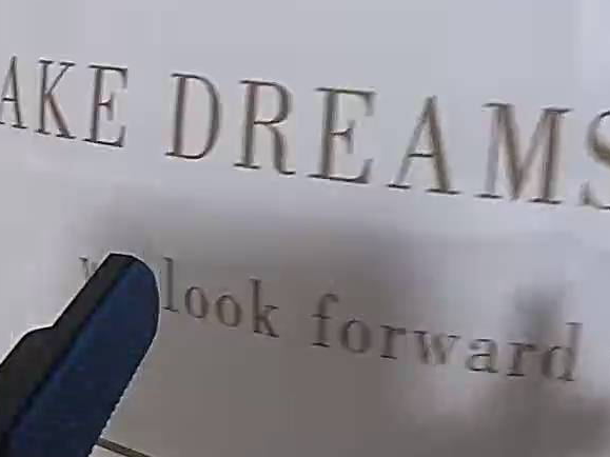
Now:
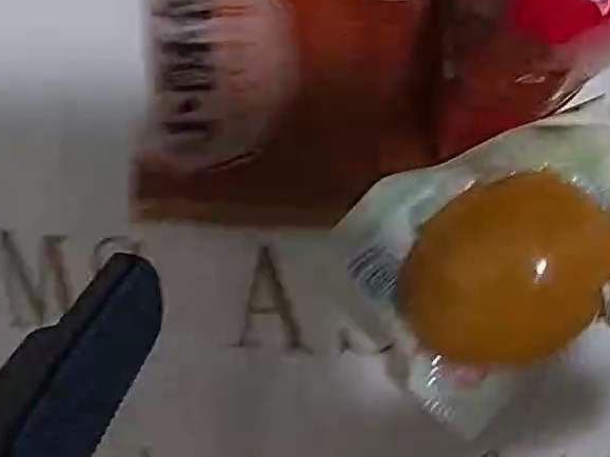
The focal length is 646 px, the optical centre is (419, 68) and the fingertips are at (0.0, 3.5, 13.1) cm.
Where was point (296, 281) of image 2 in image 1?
out of view
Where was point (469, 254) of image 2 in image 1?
out of view
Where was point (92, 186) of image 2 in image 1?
[604, 67]
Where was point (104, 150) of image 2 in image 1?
out of view
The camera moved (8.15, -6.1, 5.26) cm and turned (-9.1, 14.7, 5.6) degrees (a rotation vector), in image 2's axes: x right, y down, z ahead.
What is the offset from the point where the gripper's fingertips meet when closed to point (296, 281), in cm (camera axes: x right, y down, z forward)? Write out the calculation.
Match in image 1: out of view, so can't triangulate
Depth by eye ≈ 14.3 cm
Right of the camera ≈ -2.9 cm
Down from the camera ≈ 5.0 cm
From the fingertips = (right, down, depth) - fingertips = (-2.9, 5.0, 14.3) - (0.0, 3.5, 13.1) = (-2.9, 1.5, 1.2) cm
Would the fingertips close on that exact spot? maybe
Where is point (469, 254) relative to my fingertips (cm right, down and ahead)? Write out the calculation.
Match in image 1: out of view, so can't triangulate
Depth by eye ≈ 11.9 cm
Right of the camera = (x - centre x) × depth / focal length = (469 - 419) × 11.9 / 646 = 0.9 cm
Down from the camera = (y - centre y) × depth / focal length = (254 - 68) × 11.9 / 646 = 3.4 cm
From the fingertips = (right, down, depth) - fingertips = (0.9, 3.4, 11.9) - (0.0, 3.5, 13.1) = (0.9, -0.1, -1.2) cm
Would the fingertips close on that exact spot? yes
